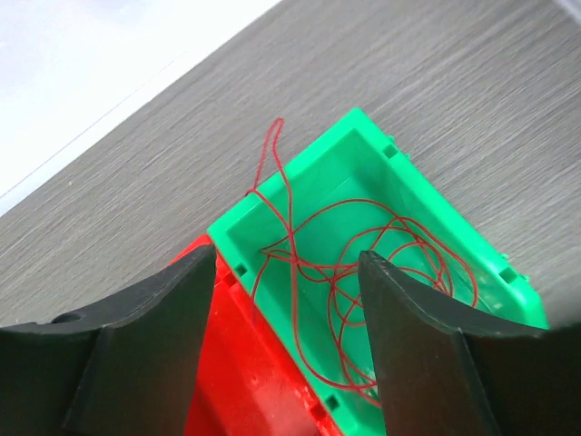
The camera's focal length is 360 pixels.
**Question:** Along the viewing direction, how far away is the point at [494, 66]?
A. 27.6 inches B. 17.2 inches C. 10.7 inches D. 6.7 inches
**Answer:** C

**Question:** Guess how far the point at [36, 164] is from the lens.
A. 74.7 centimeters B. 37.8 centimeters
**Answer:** B

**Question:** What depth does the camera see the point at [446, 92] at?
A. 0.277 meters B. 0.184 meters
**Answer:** A

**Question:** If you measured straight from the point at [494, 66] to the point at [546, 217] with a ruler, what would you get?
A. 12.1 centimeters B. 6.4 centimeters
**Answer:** A

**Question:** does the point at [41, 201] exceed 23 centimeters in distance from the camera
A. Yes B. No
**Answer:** A

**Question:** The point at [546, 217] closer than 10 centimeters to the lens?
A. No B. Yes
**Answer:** A

